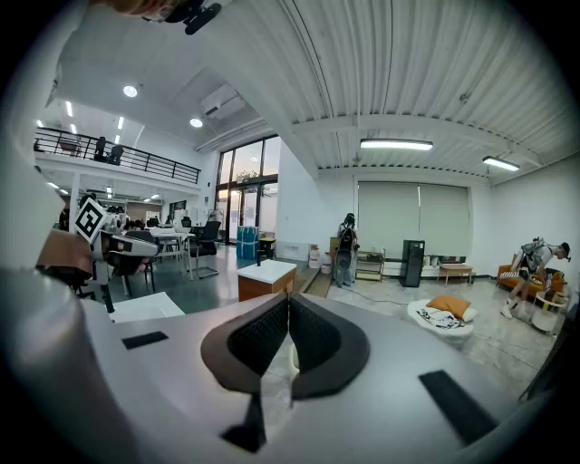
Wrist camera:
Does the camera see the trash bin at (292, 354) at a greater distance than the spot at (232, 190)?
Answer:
nope
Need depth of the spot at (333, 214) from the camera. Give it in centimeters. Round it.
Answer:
Roughly 366 centimeters.
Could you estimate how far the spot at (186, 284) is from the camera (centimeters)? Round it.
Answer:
Its depth is about 170 centimeters.
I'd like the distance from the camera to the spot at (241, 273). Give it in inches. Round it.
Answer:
That's 48 inches.
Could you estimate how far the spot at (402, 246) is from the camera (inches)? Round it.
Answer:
Maybe 119 inches.
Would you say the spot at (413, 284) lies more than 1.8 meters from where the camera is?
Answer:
yep
